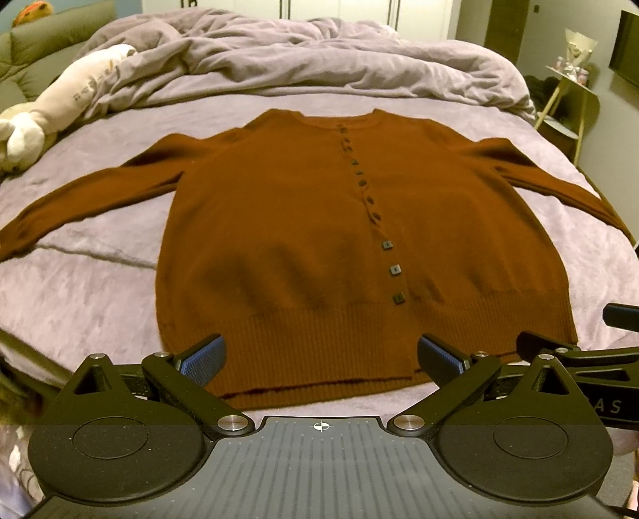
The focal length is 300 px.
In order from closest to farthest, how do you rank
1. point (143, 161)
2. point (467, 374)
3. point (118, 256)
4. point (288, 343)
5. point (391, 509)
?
1. point (391, 509)
2. point (467, 374)
3. point (288, 343)
4. point (118, 256)
5. point (143, 161)

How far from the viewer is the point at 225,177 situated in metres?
0.362

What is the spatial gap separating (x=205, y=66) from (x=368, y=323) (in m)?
0.813

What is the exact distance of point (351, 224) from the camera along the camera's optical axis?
30.5 centimetres

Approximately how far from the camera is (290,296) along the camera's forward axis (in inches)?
10.05

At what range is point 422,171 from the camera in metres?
0.401

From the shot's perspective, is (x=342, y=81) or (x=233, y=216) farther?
(x=342, y=81)

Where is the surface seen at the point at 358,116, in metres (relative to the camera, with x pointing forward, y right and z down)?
(0.542, 0.078, -0.293)

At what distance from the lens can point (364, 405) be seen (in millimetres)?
217

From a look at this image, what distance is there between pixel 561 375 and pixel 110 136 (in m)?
0.816

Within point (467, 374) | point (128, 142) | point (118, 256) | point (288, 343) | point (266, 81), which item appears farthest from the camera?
point (266, 81)

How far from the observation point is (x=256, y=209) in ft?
1.048

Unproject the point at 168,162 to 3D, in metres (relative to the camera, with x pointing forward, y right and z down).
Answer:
(0.407, -0.238, -0.158)

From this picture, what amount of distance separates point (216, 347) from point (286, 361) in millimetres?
119

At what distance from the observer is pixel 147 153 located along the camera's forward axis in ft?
1.330

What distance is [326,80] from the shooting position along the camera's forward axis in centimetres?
66.6

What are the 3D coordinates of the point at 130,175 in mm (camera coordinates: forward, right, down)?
(390, -302, -140)

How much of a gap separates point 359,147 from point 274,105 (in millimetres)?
292

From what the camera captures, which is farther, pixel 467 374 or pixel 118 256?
pixel 118 256

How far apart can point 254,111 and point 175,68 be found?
1.195ft

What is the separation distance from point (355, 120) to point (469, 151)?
22.3 cm

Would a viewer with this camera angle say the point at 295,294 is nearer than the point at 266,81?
Yes

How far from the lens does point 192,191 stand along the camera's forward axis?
13.30 inches
